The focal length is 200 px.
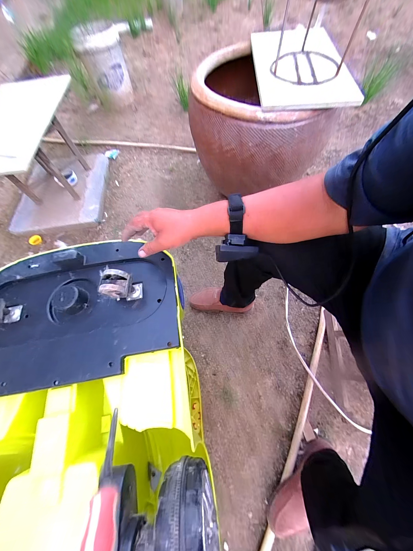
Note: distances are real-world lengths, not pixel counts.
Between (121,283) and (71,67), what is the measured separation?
204.2cm

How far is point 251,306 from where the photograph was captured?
0.81m

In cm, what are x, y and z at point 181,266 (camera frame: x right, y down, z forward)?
(-11.7, -4.2, 89.8)

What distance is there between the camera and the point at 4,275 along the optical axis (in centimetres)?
42.4

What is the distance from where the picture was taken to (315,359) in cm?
70.1

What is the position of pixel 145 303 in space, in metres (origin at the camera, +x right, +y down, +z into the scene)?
(-0.125, 0.057, 0.397)

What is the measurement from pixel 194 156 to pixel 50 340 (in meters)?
1.22

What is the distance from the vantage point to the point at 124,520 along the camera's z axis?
10.91 inches

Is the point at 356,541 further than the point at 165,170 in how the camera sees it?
No

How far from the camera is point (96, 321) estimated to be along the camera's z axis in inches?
14.89

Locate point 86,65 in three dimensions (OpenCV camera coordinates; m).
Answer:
(-0.819, -1.431, 1.332)

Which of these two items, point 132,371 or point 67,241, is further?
point 67,241

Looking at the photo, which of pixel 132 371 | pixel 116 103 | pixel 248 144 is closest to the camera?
pixel 132 371

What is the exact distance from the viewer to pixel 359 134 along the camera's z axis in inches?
44.72

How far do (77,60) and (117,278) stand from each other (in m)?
1.91

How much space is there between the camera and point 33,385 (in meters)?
0.34

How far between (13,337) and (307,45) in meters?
1.15

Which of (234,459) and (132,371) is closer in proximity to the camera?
(132,371)

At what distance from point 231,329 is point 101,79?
1949 millimetres

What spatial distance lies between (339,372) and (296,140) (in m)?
0.77

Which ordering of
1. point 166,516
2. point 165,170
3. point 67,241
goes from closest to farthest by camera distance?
point 166,516
point 67,241
point 165,170

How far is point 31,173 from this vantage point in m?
1.23

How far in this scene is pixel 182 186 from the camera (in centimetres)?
112.1
